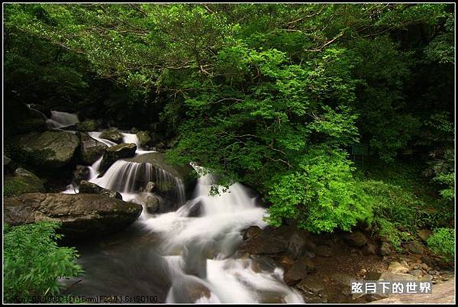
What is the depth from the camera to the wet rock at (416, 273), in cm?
667.0
